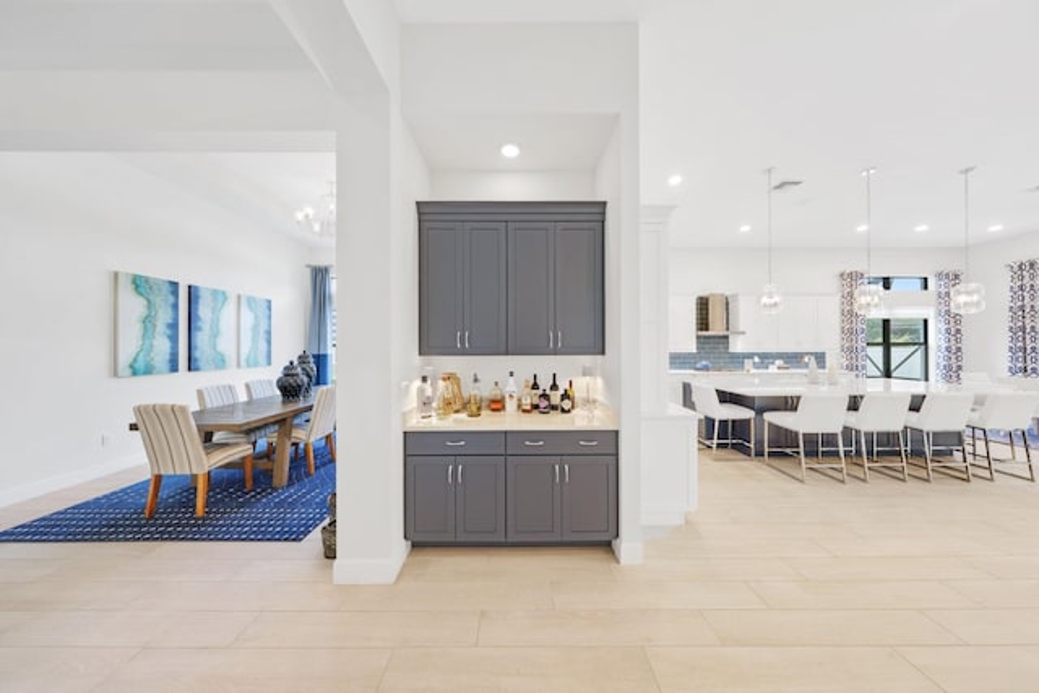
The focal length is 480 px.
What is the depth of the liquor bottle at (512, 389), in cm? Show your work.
Opposite edges: (509, 370), (512, 412)
Physical size ≈ 31.6 cm
Size in pixels = √((512 - 509)² + (412 - 370)²) = 42 px
Depth = focal length × physical size / size in pixels = 480 × 31.6 / 42 = 361.1 cm
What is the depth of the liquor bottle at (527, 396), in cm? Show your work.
Opposite edges: (527, 379), (526, 413)
Physical size ≈ 25.2 cm
Size in pixels = √((527 - 526)² + (413 - 379)²) = 34 px
Depth = focal length × physical size / size in pixels = 480 × 25.2 / 34 = 355.8 cm
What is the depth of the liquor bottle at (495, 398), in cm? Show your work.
Opposite edges: (496, 380), (497, 412)
Physical size ≈ 23.1 cm
Size in pixels = √((497 - 496)² + (412 - 380)²) = 32 px
Depth = focal length × physical size / size in pixels = 480 × 23.1 / 32 = 346.5 cm
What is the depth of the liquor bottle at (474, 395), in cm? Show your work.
Opposite edges: (474, 373), (474, 417)
Physical size ≈ 31.8 cm
Size in pixels = 417 - 373 = 44 px
Depth = focal length × physical size / size in pixels = 480 × 31.8 / 44 = 346.9 cm
